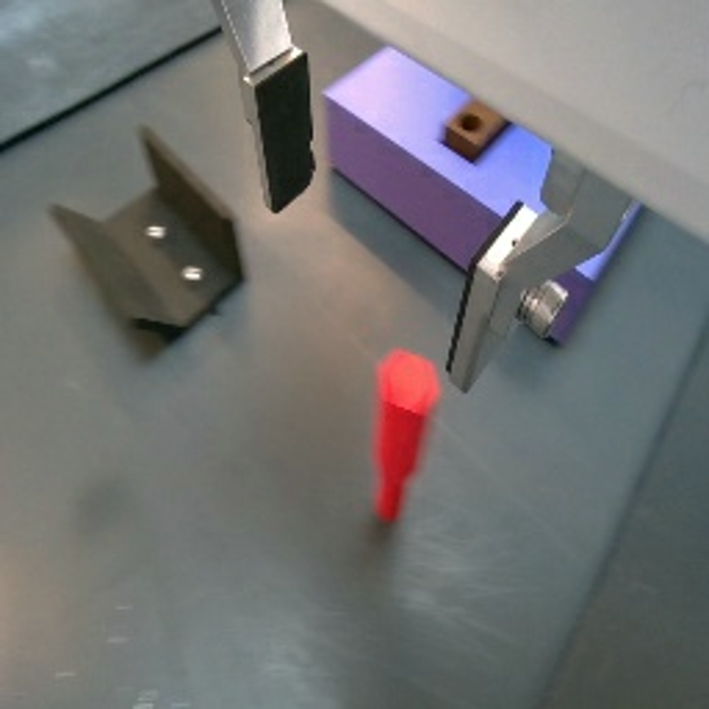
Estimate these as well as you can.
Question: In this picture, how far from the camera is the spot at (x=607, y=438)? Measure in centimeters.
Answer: 27.2 cm.

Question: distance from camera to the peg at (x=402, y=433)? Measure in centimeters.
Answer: 17.9 cm.

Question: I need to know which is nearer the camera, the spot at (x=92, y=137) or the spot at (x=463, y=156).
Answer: The spot at (x=463, y=156).

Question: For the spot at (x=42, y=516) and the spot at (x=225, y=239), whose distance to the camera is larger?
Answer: The spot at (x=225, y=239).

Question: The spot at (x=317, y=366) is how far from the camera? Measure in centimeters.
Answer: 29.6 cm.

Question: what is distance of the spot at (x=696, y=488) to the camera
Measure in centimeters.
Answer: 22.9 cm.

